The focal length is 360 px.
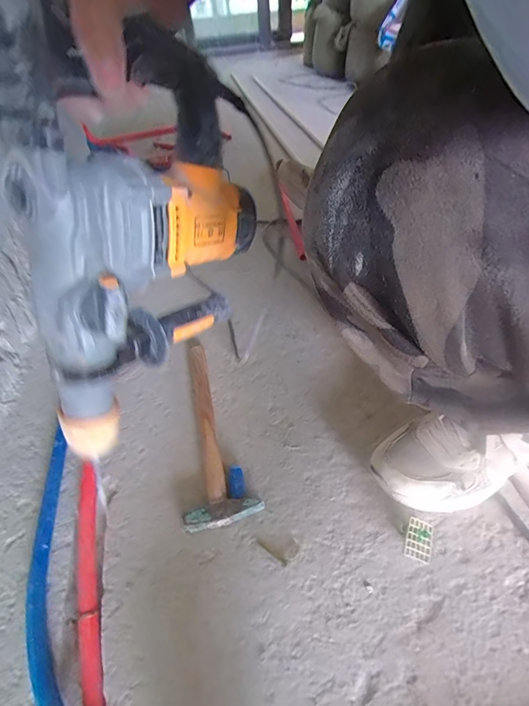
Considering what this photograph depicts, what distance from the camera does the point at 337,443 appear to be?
0.52 meters

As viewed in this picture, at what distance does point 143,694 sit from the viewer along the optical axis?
1.131 feet

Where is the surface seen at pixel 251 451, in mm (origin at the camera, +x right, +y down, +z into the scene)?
(-18, 143, 519)

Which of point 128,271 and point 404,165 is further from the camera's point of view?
point 128,271

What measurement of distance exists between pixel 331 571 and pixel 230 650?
0.13 metres

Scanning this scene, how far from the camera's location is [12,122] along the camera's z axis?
0.21 metres

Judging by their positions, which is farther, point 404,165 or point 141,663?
point 141,663

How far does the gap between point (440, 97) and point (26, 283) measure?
0.84 meters

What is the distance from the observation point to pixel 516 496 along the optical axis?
0.46m

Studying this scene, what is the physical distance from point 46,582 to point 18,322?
1.553 ft

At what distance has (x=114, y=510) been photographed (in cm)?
47.1

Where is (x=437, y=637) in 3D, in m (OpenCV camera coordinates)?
(0.178, 0.293, 0.367)

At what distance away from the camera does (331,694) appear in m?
0.34

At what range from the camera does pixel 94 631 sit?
1.259 ft

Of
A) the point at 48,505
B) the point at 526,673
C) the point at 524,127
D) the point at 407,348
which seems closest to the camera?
the point at 524,127

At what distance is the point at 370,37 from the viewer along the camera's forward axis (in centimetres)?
191.5

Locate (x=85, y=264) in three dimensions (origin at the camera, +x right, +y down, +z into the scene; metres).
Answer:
(-0.135, -0.066, 0.267)

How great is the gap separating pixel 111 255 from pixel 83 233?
0.03 m

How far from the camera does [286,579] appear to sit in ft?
1.33

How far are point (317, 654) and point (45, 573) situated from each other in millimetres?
319

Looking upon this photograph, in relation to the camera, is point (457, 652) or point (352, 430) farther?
point (352, 430)

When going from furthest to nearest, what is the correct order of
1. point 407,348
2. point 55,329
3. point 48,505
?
point 48,505
point 55,329
point 407,348

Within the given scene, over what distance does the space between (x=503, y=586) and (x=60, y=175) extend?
567mm
